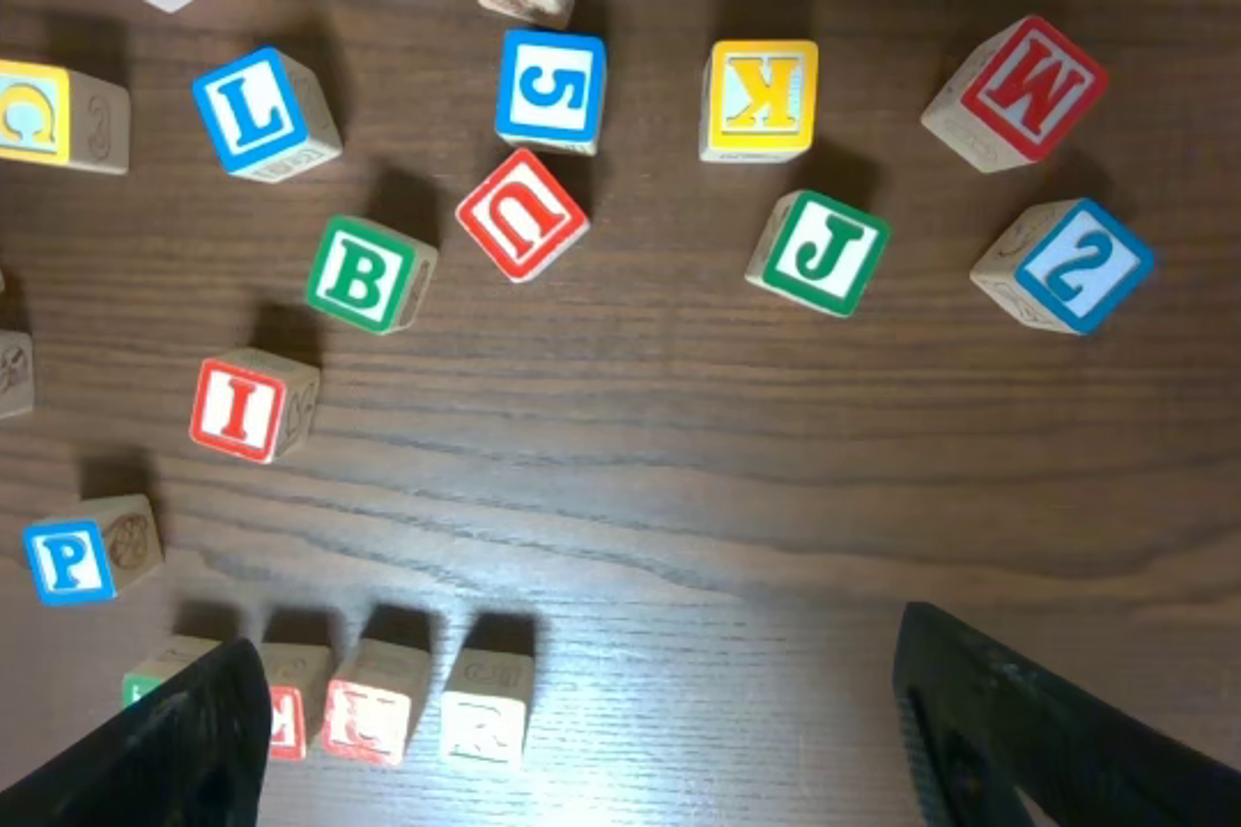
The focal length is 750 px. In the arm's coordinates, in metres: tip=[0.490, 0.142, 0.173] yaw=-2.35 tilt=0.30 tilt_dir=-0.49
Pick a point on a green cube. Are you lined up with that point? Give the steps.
Green cube: at (823, 242)
Spot straight below the gripper: (603, 437)
Offset right in the image ≈ 0.065 m
Offset up in the image ≈ 0.067 m
Image right, in the arm's axes = (cos(yaw), sin(yaw)) = (cos(-2.35), sin(-2.35)) = (-0.703, -0.711)
Image up, in the arm's axes = (-sin(yaw), cos(yaw)) = (0.711, -0.703)
Move = offset right × image right + offset up × image up = 0.065 × (-0.703, -0.711) + 0.067 × (0.711, -0.703) = (0.002, -0.093) m
Goal = tip + move = (0.490, 0.142) + (0.002, -0.093) = (0.492, 0.049) m
Length of the move = √(0.002² + (-0.093)²) = 0.093 m
Lined up (within 0.02 m)? 0.093 ≥ 0.02, so no
